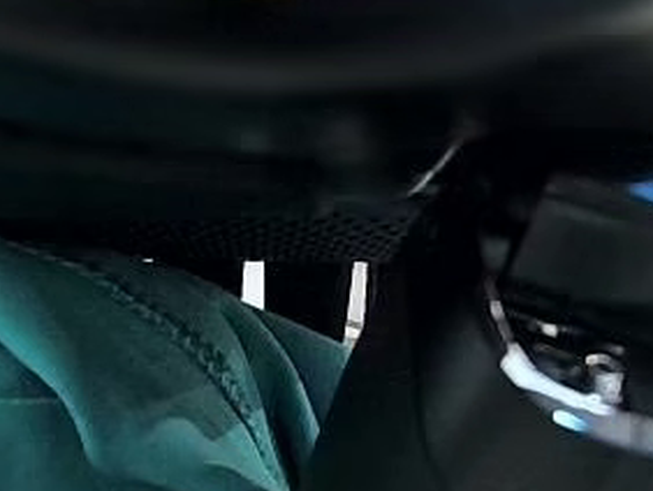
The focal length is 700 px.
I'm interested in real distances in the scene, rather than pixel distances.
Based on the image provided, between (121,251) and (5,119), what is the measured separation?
0.026 metres

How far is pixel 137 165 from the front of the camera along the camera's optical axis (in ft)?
0.232

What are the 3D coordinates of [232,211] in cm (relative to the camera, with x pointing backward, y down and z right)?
(-7.7, -0.3, -1.0)

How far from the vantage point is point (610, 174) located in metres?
0.072

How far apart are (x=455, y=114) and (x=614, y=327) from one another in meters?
0.027

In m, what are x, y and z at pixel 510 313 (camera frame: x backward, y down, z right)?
(-0.070, 0.007, 0.018)

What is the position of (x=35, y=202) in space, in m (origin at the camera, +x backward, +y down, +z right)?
(-0.078, -0.005, -0.032)

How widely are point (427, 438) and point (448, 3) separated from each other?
0.125 feet

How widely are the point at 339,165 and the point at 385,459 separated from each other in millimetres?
30

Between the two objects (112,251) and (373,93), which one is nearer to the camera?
(373,93)

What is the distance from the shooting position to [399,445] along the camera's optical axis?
0.071m

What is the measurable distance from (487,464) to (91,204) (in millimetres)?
50

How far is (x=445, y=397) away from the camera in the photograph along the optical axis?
67mm

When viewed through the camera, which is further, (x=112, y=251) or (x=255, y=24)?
(x=112, y=251)

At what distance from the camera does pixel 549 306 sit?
0.071 m

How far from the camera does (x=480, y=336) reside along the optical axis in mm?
66

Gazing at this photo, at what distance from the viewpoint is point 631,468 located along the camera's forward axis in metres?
0.062

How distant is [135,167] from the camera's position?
0.071m

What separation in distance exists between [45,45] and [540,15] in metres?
0.039

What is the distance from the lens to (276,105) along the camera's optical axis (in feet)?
0.212
